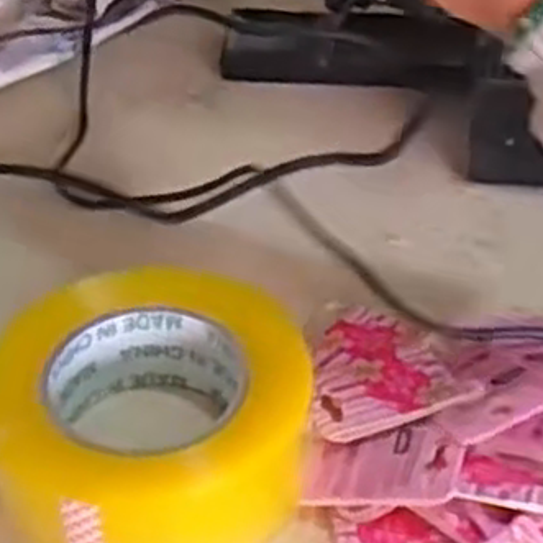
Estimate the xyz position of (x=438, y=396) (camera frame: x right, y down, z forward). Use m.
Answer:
(0.069, 0.051, 0.484)

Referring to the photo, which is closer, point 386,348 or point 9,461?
point 9,461

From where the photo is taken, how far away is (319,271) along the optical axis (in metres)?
0.559

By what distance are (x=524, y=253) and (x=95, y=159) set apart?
26.2cm

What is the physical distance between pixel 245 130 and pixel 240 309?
292mm

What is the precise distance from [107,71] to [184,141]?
2.72 inches

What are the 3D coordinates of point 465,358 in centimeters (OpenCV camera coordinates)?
(8.4, 3.7, 50.7)

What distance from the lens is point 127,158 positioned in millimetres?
701

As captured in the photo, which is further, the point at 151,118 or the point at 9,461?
the point at 151,118

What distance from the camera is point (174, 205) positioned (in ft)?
1.985

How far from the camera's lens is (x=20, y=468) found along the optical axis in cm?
44.8

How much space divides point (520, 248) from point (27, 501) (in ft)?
0.953

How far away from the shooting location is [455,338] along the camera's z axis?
0.521 meters

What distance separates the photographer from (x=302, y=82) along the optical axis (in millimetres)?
743

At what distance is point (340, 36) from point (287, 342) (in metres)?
0.310

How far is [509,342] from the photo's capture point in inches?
20.30

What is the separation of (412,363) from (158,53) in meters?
0.328

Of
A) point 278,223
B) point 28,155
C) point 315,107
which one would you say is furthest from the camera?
point 315,107

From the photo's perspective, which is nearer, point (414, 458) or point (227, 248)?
point (414, 458)

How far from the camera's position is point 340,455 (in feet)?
1.568

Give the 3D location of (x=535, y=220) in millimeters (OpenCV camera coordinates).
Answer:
(141, -28, 622)

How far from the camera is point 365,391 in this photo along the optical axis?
1.629 feet

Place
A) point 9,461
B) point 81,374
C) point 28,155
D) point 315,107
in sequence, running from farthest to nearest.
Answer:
point 315,107
point 28,155
point 81,374
point 9,461
